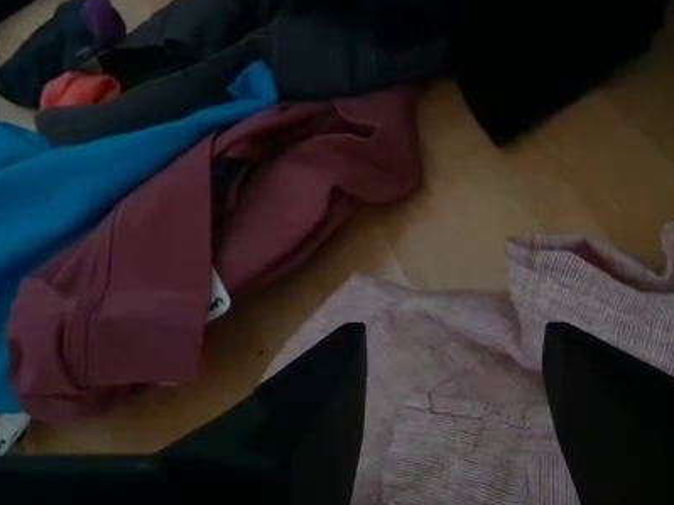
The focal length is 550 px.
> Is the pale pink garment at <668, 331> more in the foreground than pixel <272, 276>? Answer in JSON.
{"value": true}
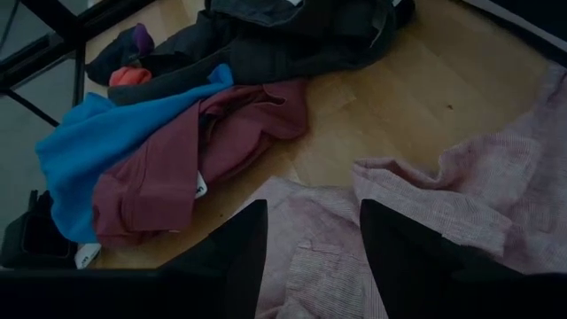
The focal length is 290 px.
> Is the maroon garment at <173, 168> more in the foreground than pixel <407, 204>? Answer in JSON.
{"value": false}
